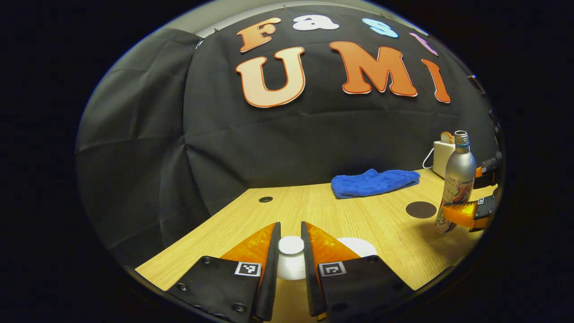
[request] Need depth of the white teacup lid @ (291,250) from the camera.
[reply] ~9.3 cm
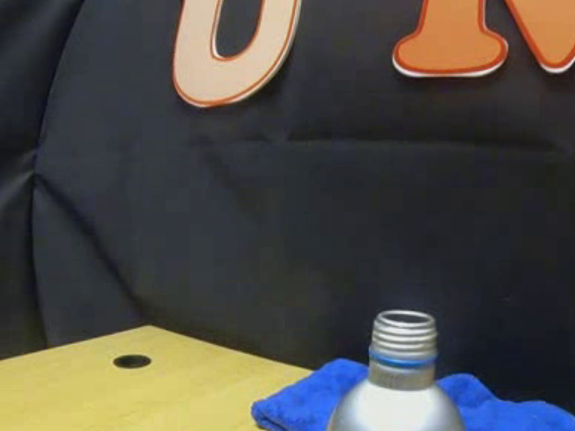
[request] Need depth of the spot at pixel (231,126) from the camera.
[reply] ~62.5 cm
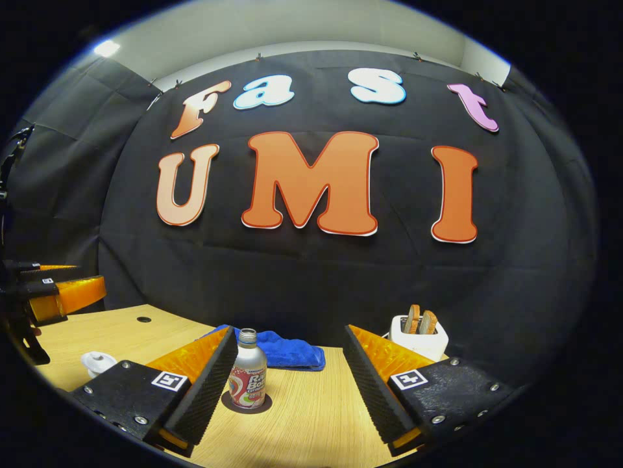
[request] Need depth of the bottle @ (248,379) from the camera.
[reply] ~21.9 cm
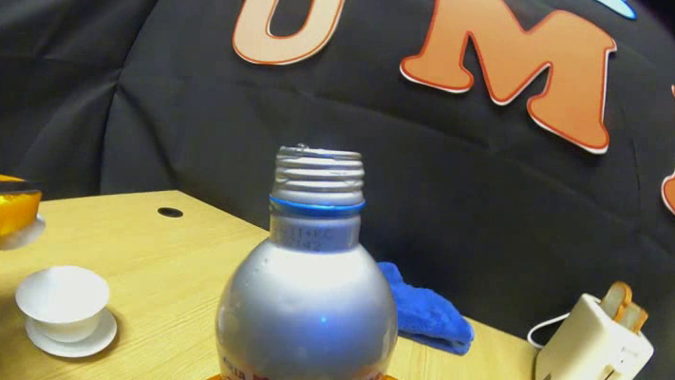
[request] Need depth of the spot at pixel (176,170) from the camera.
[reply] ~69.8 cm
